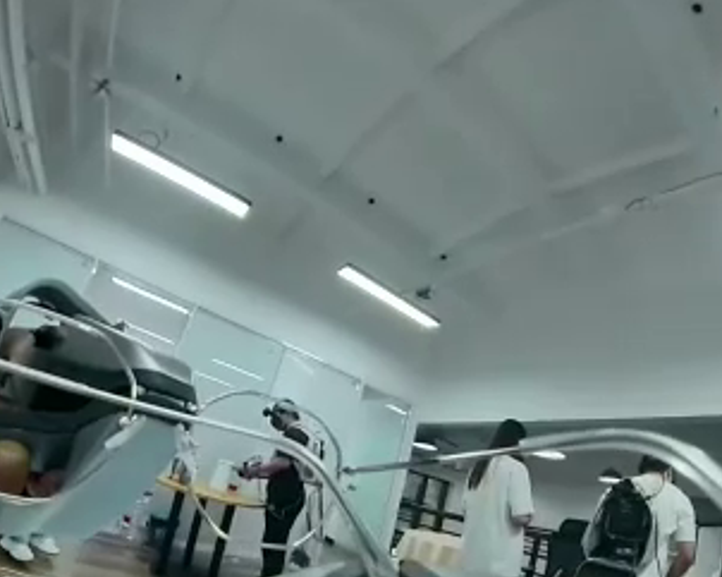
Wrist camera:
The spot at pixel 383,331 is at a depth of 5.3 m.
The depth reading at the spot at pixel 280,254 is 4.9 m.
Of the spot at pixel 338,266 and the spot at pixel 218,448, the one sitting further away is the spot at pixel 338,266.
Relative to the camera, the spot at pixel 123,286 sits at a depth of 4.0 m.
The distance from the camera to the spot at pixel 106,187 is 4.1 m.
